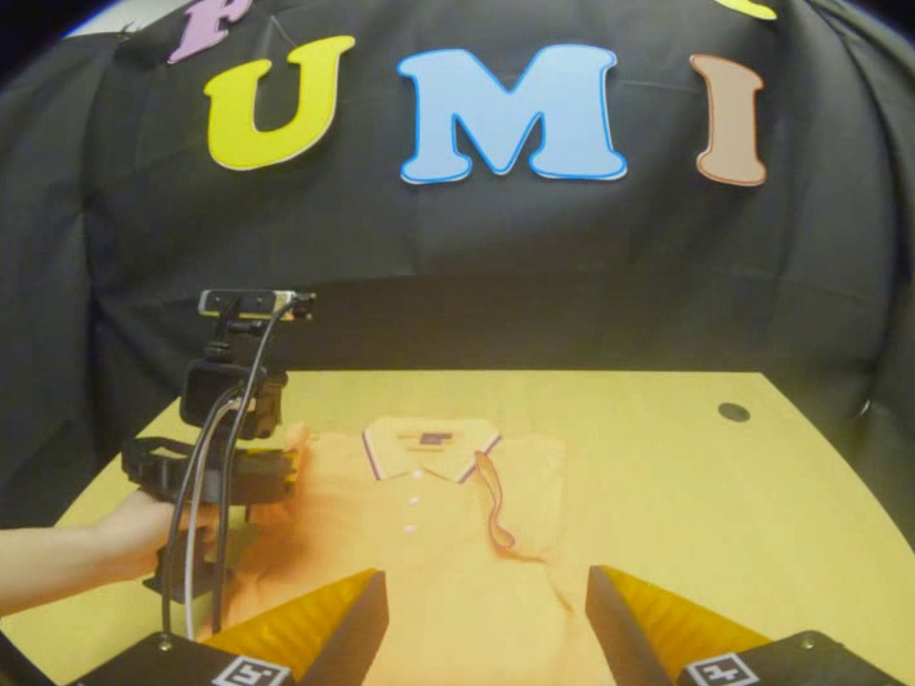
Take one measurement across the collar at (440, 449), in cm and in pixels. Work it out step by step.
Physical size ≈ 15.6 cm
Opposite edges: (364, 447), (486, 451)
Apparent size = √((486 − 364)² + (451 − 447)²) = 122 px
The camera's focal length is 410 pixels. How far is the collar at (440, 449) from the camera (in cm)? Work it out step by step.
Distance = focal length × physical size ÷ apparent size = 410 × 15.6 ÷ 122 = 52.4 cm
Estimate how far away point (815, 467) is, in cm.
42.8
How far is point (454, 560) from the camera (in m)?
0.358
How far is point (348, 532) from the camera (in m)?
0.384
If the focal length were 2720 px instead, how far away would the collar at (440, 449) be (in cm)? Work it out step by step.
Distance = focal length × physical size ÷ apparent size = 2720 × 15.6 ÷ 122 = 347.8 cm
